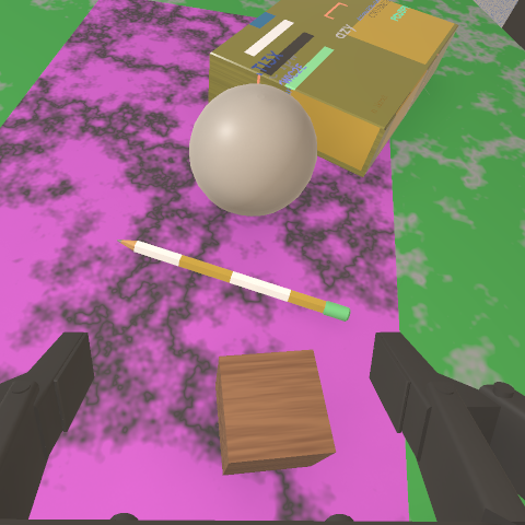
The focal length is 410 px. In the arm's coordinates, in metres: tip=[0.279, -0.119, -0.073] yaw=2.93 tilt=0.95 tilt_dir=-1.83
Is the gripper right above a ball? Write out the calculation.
Ball: pixel (253, 150)
Where the gripper would land if it went straight down: (227, 373)
Offset right in the image: about 0.011 m
Offset up in the image: about 0.101 m
Image right, in the arm's axes = (cos(yaw), sin(yaw)) = (cos(2.93), sin(2.93)) = (-0.978, 0.210)
Image up, in the arm's axes = (-sin(yaw), cos(yaw)) = (-0.210, -0.978)
Move = offset right * image right + offset up * image up = 0.011 * (-0.978, 0.210) + 0.101 * (-0.210, -0.978) = (-0.032, -0.096) m
New position = tip + move = (0.279, -0.119) + (-0.032, -0.096) = (0.247, -0.215) m
Distance to move = sqrt((-0.032)^2 + (-0.096)^2) = 0.101 m
Lined up (within 0.02 m)? 0.101 >= 0.02, so no
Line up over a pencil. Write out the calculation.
Pencil: pixel (240, 279)
Where the gripper would land if it went straight down: (227, 373)
Offset right in the image: about 0.008 m
Offset up in the image: about 0.061 m
Image right, in the arm's axes = (cos(yaw), sin(yaw)) = (cos(2.93), sin(2.93)) = (-0.978, 0.210)
Image up, in the arm's axes = (-sin(yaw), cos(yaw)) = (-0.210, -0.978)
Move = offset right * image right + offset up * image up = 0.008 * (-0.978, 0.210) + 0.061 * (-0.210, -0.978) = (-0.021, -0.058) m
New position = tip + move = (0.279, -0.119) + (-0.021, -0.058) = (0.258, -0.177) m
Distance to move = sqrt((-0.021)^2 + (-0.058)^2) = 0.062 m
Already lined up (within 0.02 m)? 0.062 >= 0.02, so no
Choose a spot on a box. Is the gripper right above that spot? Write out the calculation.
Box: pixel (338, 68)
Where the gripper would land if it went straight down: (227, 373)
Offset right in the image: about 0.072 m
Offset up in the image: about 0.206 m
Image right, in the arm's axes = (cos(yaw), sin(yaw)) = (cos(2.93), sin(2.93)) = (-0.978, 0.210)
Image up, in the arm's axes = (-sin(yaw), cos(yaw)) = (-0.210, -0.978)
Move = offset right * image right + offset up * image up = 0.072 * (-0.978, 0.210) + 0.206 * (-0.210, -0.978) = (-0.114, -0.186) m
New position = tip + move = (0.279, -0.119) + (-0.114, -0.186) = (0.165, -0.305) m
Distance to move = sqrt((-0.114)^2 + (-0.186)^2) = 0.218 m
Lined up (within 0.02 m)? 0.218 >= 0.02, so no
